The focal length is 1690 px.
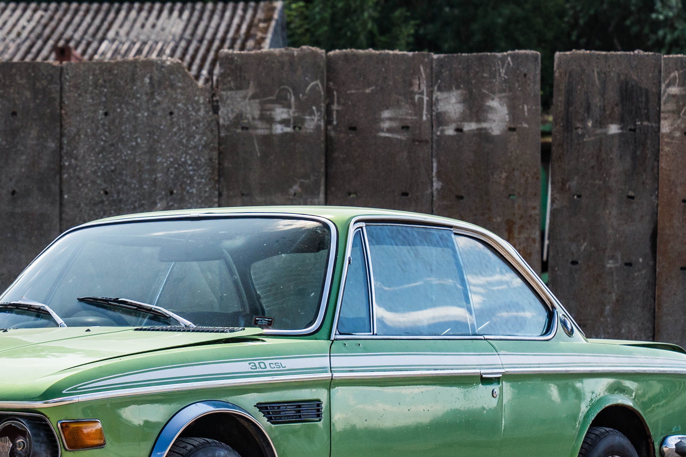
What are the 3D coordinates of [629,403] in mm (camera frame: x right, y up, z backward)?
(1295, -795, -7741)

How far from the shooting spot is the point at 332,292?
21.5 ft

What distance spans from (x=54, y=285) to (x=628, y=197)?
5.15 metres

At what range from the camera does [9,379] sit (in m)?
5.45

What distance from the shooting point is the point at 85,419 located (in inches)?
212

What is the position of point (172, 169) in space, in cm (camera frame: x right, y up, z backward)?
(-111, 38, -1097)

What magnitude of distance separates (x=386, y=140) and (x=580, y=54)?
1430 millimetres

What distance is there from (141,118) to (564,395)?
14.7 ft

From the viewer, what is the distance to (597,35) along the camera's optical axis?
31485 millimetres

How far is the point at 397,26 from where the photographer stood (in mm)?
30561

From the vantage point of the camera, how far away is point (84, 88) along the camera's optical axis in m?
11.0

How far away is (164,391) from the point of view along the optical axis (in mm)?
5621

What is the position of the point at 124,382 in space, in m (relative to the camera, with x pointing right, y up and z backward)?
(-0.72, -0.51, -5.51)

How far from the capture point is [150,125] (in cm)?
1099

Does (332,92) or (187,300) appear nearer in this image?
(187,300)

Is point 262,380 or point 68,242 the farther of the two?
point 68,242

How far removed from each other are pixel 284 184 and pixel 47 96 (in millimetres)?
1666

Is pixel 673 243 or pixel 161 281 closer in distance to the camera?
pixel 161 281

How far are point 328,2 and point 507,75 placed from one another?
1856 centimetres

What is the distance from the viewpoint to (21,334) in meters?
6.31

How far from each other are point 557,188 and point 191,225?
14.8ft

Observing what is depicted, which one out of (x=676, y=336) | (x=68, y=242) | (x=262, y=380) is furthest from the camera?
(x=676, y=336)

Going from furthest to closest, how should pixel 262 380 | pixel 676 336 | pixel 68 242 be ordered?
1. pixel 676 336
2. pixel 68 242
3. pixel 262 380
